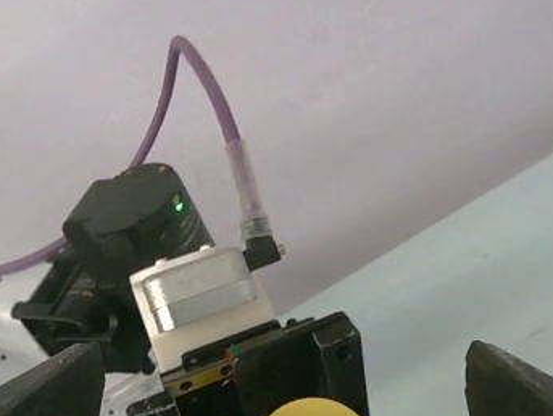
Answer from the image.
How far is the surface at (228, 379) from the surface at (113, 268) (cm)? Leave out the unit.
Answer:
9.4
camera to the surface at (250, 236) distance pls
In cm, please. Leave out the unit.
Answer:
26.6
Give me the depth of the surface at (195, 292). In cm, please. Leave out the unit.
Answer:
25.5
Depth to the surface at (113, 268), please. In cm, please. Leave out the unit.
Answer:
34.4
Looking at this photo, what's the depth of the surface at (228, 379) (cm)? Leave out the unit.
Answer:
29.9
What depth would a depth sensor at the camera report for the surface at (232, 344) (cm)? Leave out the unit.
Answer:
29.8
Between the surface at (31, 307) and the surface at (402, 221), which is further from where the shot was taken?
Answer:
surface at (402, 221)
